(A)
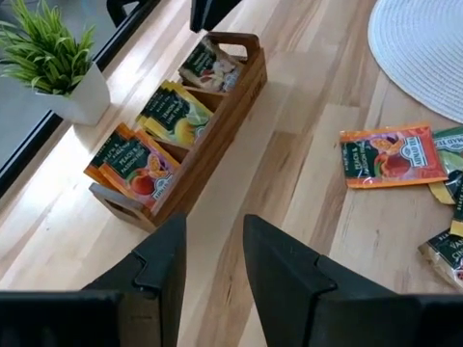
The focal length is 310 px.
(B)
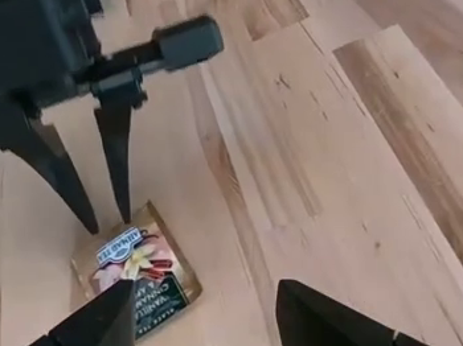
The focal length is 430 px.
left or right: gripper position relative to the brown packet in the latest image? right
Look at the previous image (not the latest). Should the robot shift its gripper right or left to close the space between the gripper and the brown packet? right
